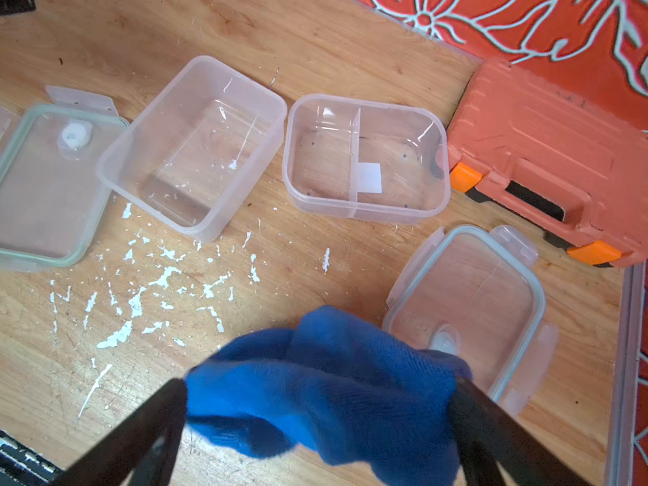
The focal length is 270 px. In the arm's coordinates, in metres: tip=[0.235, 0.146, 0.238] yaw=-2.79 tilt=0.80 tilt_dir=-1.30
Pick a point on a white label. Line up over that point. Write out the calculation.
White label: at (371, 177)
Where the gripper would land: (300, 355)
Gap right in the image ~ 0.092 m
Gap up in the image ~ 0.219 m
Image right, in the arm's axes = (cos(yaw), sin(yaw)) = (cos(-2.79), sin(-2.79)) = (-0.939, -0.344)
Image up, in the arm's axes = (-sin(yaw), cos(yaw)) = (0.344, -0.939)
Move = gap right * image right + gap up * image up = 0.092 * (-0.939, -0.344) + 0.219 * (0.344, -0.939) = (-0.011, -0.237) m
Goal = tip + move = (0.235, 0.146) + (-0.011, -0.237) = (0.224, -0.091) m
Length of the move = sqrt((-0.011)**2 + (-0.237)**2) = 0.237 m
Lined up already (within 0.02 m)? 0.237 >= 0.02, so no
